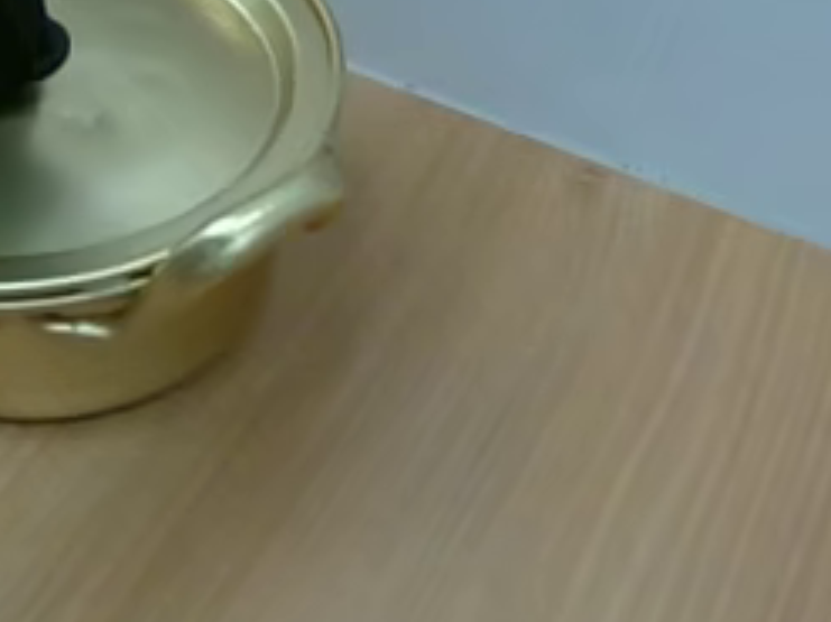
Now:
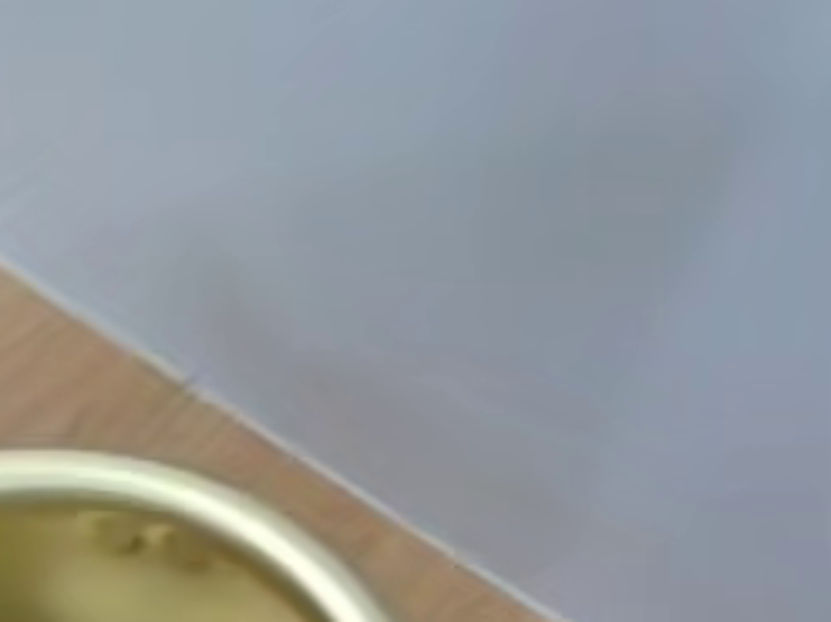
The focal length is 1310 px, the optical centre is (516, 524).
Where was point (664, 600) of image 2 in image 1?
[470, 20]
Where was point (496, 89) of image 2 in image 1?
out of view
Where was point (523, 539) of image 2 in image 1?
[360, 6]
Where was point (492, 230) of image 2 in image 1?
out of view
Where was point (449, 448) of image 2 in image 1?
out of view
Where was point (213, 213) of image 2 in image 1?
out of view
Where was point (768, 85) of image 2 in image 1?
out of view
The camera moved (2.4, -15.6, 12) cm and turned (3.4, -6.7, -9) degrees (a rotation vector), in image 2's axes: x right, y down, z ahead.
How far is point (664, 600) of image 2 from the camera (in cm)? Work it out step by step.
Match in image 1: (470, 20)
Lens distortion: small
Corrected for the turn = (470, 20) rotated by (-3.4, 6.7, 9) degrees = (695, 115)
Disparity in y = 115 − 600 = -485 px
Pixels from centre = 115 − 524 = -409 px
Depth = (focal length × move down − pixels from centre × move ahead) / disparity = (1310 × (-15.6) − (-409) × 12) / (-485) = (-20436 − (-4908)) / (-485) = -15528 / (-485) = 32.0 cm
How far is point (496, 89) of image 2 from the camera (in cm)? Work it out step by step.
Match in image 1: out of view, so can't triangulate
Depth by eye ≈ 24.1 cm
